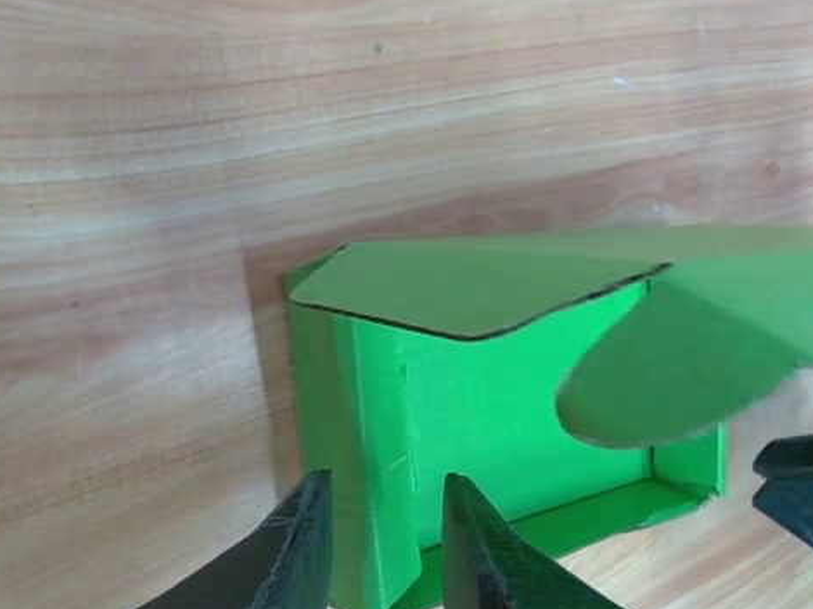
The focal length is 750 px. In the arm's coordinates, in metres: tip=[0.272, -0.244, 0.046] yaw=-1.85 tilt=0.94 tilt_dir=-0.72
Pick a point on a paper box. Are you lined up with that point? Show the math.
Paper box: at (514, 360)
Where the gripper would land if lowered straight down: (356, 479)
Error right in the image ≈ 0.063 m
Error up in the image ≈ 0.024 m
Image right, in the arm's axes = (cos(yaw), sin(yaw)) = (cos(-1.85), sin(-1.85)) = (-0.276, -0.961)
Image up, in the arm's axes = (-sin(yaw), cos(yaw)) = (0.961, -0.276)
Move = error right * image right + error up * image up = 0.063 * (-0.276, -0.961) + 0.024 * (0.961, -0.276) = (0.006, -0.067) m
Goal = tip + move = (0.272, -0.244) + (0.006, -0.067) = (0.278, -0.311) m
Distance to move = sqrt(0.006^2 + (-0.067)^2) = 0.067 m
Lined up (within 0.02 m)? 0.067 >= 0.02, so no
